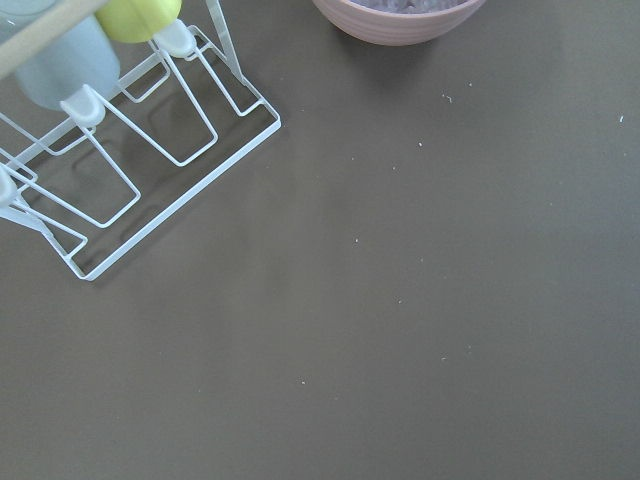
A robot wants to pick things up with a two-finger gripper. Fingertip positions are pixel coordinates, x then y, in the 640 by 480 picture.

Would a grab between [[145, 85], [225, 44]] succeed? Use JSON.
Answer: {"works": true}

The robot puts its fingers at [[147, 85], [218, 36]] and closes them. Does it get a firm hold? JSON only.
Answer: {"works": true}

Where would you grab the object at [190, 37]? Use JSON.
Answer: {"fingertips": [[155, 79], [217, 51]]}

